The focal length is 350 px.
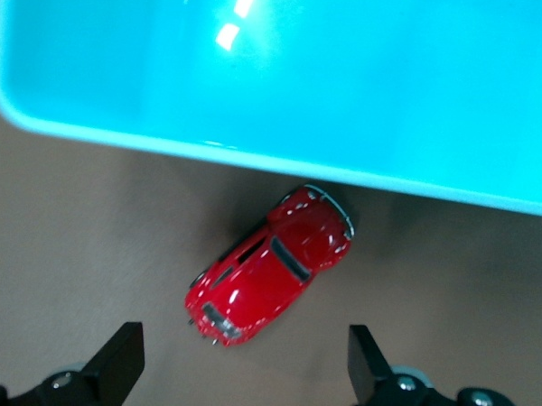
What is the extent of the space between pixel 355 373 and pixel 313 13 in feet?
0.636

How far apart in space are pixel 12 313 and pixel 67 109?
15.6 cm

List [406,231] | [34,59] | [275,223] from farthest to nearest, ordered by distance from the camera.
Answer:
[406,231] > [275,223] > [34,59]

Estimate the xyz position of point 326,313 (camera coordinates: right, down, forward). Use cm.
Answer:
(3.6, 7.2, 22.6)

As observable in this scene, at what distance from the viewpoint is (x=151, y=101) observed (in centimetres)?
19.9

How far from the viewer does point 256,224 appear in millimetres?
218

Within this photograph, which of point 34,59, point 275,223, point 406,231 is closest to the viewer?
point 34,59

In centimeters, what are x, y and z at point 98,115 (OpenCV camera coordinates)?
(-7.4, -3.8, 15.0)

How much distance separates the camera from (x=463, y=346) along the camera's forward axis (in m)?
0.232

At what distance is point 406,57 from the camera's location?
0.213 metres

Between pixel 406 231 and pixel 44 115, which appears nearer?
pixel 44 115

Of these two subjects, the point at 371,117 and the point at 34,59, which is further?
the point at 371,117

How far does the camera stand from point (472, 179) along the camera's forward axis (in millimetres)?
221

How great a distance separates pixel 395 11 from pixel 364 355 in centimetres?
19.7

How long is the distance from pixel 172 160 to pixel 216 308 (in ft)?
0.297

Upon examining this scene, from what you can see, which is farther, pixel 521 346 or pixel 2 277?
pixel 521 346

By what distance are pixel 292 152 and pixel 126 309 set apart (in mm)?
142

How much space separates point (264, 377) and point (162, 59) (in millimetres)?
206

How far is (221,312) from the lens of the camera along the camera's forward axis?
0.192 meters

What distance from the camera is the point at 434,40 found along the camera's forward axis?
0.214 meters

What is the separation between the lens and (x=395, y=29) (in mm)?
212

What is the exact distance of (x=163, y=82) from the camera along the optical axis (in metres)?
0.203

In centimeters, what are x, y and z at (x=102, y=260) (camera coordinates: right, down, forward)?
(-10.3, 3.5, 21.3)
